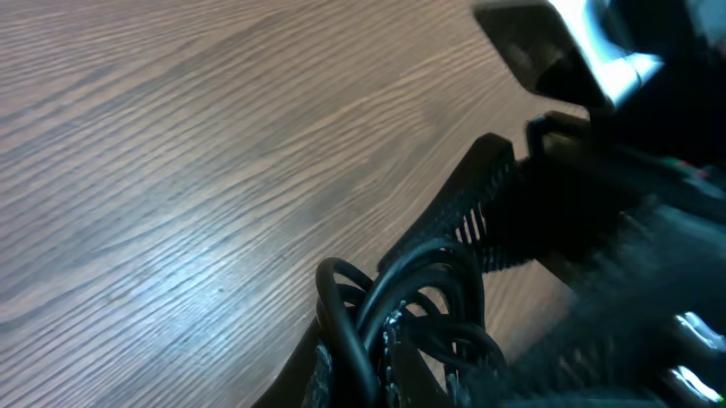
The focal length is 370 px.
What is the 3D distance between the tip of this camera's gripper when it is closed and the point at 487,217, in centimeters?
9.1

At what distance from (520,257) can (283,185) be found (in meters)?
0.187

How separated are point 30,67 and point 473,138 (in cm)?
39.0

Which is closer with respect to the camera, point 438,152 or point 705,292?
point 705,292

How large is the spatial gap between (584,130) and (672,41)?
0.054 metres

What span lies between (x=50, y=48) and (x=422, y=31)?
0.373 m

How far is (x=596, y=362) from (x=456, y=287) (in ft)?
0.171

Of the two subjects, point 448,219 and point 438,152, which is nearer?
point 448,219

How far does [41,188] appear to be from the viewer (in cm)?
22.5

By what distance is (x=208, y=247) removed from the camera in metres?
0.252

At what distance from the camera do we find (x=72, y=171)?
0.235m

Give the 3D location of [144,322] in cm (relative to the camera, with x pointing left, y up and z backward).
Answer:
(13.1, -7.0, -21.9)

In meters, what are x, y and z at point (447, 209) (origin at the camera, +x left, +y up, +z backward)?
(-0.035, -0.002, -0.156)

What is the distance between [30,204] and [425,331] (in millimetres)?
244

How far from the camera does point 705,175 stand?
3.94 inches

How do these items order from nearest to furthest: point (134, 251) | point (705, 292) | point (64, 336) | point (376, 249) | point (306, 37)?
point (705, 292) < point (64, 336) < point (134, 251) < point (376, 249) < point (306, 37)

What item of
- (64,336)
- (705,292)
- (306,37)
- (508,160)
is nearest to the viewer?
(705,292)

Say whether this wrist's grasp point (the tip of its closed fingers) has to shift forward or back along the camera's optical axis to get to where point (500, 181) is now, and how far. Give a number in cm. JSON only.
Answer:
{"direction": "forward", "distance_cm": 6.2}

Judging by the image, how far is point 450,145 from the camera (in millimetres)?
396

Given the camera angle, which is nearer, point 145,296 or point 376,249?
point 145,296

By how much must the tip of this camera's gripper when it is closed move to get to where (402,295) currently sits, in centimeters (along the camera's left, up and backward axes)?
(-1.2, 0.7, -1.4)

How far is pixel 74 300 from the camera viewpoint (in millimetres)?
209

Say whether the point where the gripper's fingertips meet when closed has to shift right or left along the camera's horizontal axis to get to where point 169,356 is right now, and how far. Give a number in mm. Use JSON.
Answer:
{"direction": "left", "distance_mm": 115}

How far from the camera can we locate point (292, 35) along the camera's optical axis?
0.365 metres

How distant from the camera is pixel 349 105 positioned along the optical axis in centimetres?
35.9

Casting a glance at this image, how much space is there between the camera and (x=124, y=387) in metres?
0.203

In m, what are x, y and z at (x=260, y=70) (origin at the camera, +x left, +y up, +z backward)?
(0.093, 0.121, -0.331)
